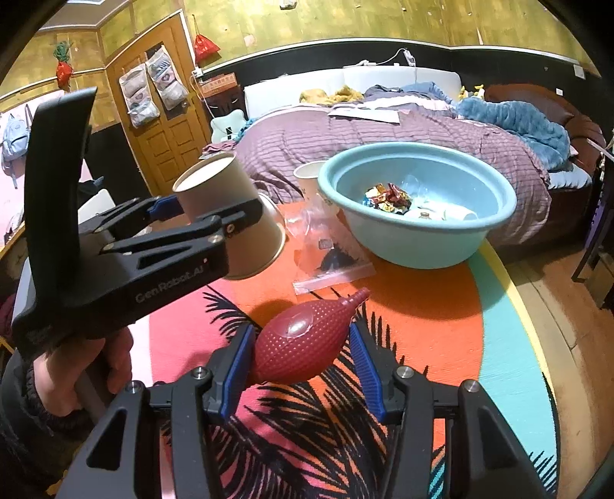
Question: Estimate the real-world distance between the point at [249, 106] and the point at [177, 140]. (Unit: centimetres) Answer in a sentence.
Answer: The vector from the point at [249, 106] to the point at [177, 140] has a length of 86.3 cm.

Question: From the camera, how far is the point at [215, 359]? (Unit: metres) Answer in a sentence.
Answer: The range from the camera to the point at [215, 359] is 0.082 m.

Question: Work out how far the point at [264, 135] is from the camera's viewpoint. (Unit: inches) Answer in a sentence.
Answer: The estimated depth of the point at [264, 135] from the camera is 26.2 in.

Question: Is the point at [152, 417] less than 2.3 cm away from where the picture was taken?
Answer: no

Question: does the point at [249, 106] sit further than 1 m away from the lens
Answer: yes

